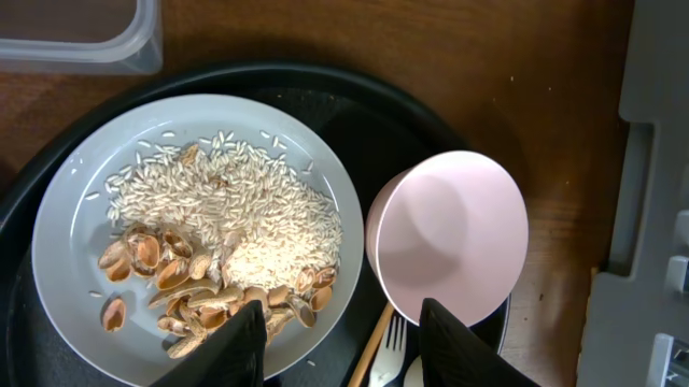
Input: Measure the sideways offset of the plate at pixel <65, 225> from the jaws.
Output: 6.1 inches left
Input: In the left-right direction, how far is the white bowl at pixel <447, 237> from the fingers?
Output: 3.3 inches right
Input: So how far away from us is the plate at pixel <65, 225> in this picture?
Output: about 7.5 inches
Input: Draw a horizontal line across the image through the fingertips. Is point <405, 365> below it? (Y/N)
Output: Y
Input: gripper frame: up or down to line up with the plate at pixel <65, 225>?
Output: down
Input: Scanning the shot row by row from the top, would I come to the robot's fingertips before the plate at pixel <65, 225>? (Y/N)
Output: N
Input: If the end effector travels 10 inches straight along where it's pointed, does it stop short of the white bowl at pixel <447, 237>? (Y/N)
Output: N
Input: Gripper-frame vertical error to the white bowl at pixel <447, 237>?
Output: 3.3 inches down
